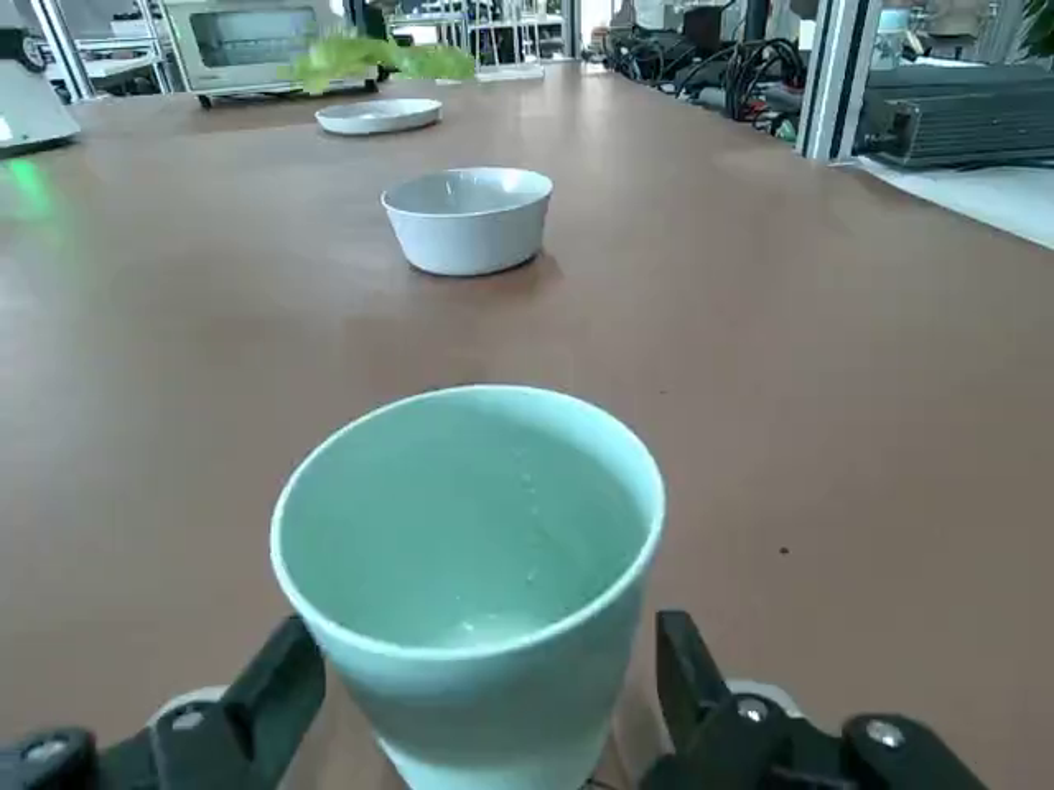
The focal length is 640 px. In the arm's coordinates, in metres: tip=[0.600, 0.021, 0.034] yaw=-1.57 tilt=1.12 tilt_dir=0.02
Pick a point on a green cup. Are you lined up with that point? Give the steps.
Green cup: at (470, 562)
Spot straight below the gripper: (497, 649)
Error right in the picture ≈ -0.007 m
Error up in the picture ≈ 0.020 m
Picture right, in the arm's axes = (cos(yaw), sin(yaw)) = (cos(-1.57), sin(-1.57)) = (0.001, -1.000)
Picture up, in the arm's axes = (-sin(yaw), cos(yaw)) = (1.000, 0.001)
Move = error right × picture right + error up × picture up = -0.007 × (0.001, -1.000) + 0.020 × (1.000, 0.001) = (0.020, 0.007) m
Goal = tip + move = (0.600, 0.021) + (0.020, 0.007) = (0.620, 0.028) m
Distance to move = √(0.020² + 0.007²) = 0.021 m
Lined up (within 0.02 m)? 0.021 ≥ 0.02, so no
